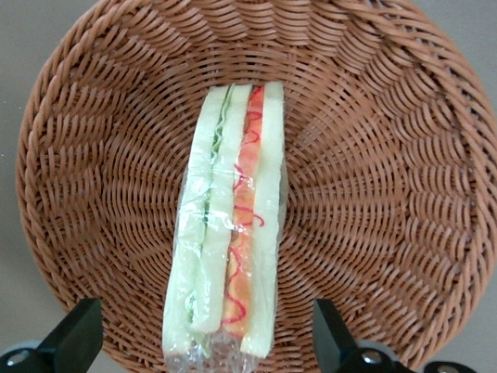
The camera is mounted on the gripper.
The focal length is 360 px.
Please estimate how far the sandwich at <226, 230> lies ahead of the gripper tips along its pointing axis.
0.5 inches
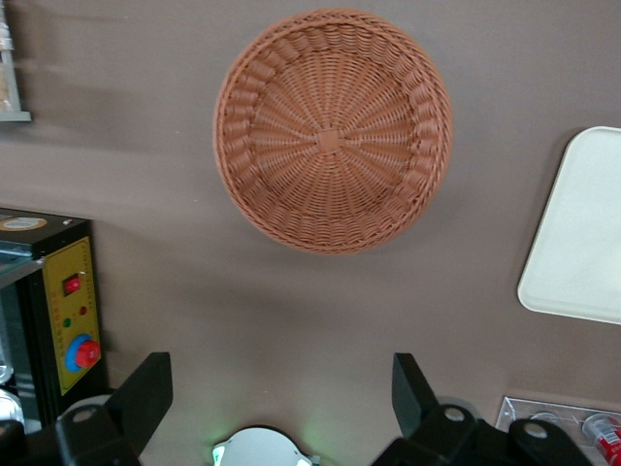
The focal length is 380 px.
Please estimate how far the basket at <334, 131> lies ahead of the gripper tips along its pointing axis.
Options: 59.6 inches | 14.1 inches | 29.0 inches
14.1 inches
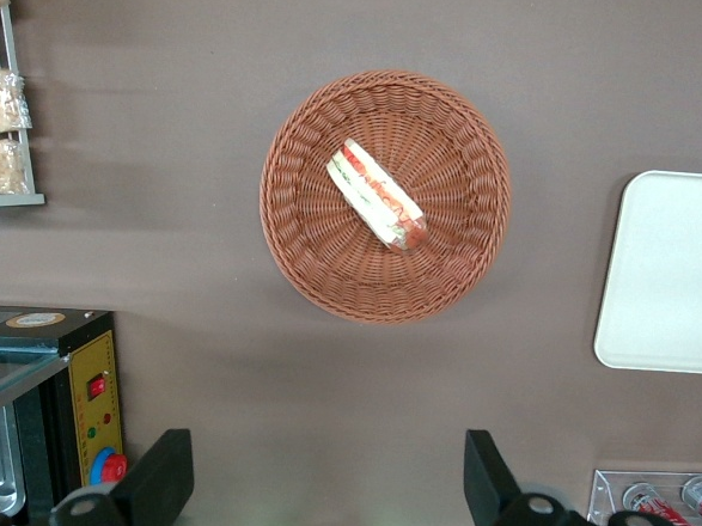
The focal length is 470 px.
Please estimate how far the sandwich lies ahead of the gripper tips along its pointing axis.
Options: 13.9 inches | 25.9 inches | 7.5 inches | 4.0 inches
13.9 inches
